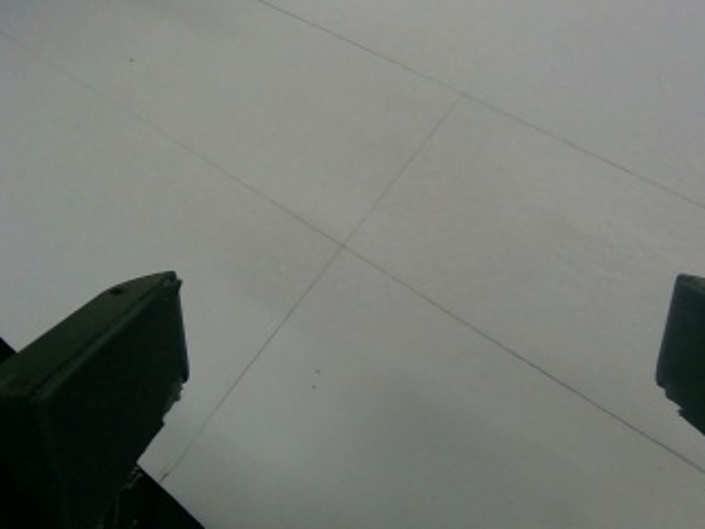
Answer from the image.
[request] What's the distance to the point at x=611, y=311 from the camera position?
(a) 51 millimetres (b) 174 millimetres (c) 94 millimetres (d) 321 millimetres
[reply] b
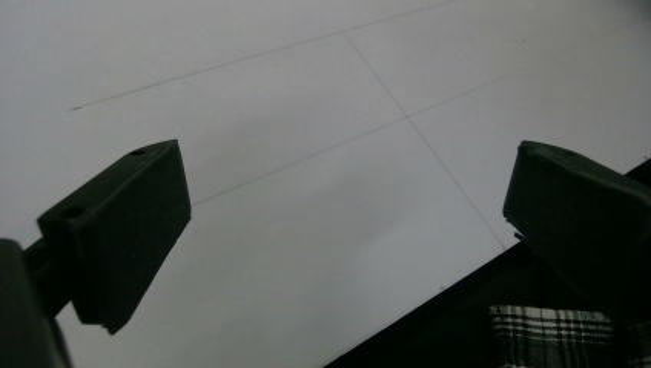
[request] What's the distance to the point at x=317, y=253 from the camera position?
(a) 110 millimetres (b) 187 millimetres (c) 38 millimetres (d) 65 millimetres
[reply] b
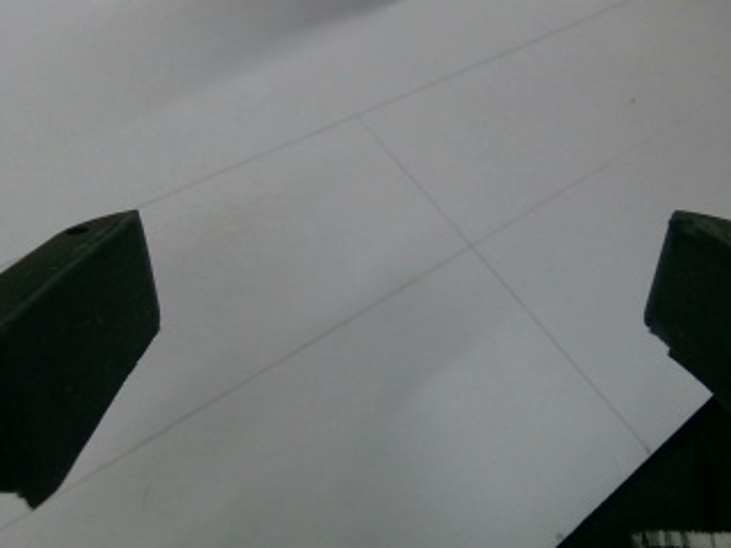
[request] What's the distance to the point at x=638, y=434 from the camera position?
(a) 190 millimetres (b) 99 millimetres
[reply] a
